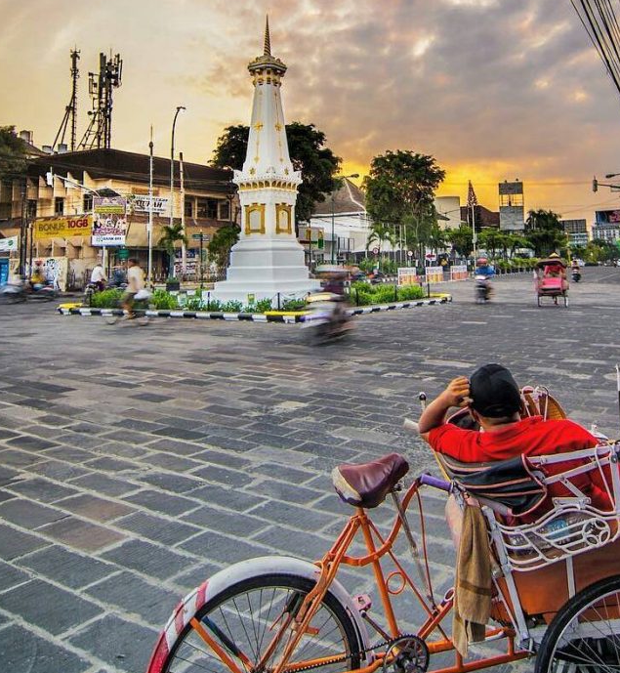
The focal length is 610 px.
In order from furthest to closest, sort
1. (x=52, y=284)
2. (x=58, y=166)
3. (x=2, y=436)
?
(x=58, y=166) → (x=52, y=284) → (x=2, y=436)

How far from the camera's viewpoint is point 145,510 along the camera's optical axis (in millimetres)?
3965

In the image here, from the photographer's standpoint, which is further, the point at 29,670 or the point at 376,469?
the point at 29,670

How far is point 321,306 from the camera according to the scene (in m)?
12.2

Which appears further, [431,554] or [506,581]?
[431,554]

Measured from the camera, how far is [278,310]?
1917 centimetres

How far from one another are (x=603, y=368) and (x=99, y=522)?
7144mm

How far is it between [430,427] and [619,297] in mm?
25165

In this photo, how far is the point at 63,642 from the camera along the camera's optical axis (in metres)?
2.62

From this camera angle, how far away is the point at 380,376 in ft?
27.7

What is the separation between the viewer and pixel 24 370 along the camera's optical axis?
9450 mm

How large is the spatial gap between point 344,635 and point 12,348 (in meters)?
11.7

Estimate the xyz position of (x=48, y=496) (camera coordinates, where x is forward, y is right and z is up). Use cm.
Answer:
(426, -173, -106)

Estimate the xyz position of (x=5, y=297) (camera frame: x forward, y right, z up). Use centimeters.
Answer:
(2872, -1357, 177)

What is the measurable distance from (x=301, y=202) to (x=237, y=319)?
3005 cm

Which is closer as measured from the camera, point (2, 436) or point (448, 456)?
point (448, 456)

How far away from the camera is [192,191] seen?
165 ft

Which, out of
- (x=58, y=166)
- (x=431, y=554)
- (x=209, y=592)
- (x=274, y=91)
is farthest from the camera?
(x=58, y=166)

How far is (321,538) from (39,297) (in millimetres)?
29716

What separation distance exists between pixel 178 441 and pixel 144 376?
3548 mm

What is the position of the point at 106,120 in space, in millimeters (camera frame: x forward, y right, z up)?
(61290, -19613, 21020)

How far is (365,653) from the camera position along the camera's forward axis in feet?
6.40

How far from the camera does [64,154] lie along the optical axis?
52.1 m
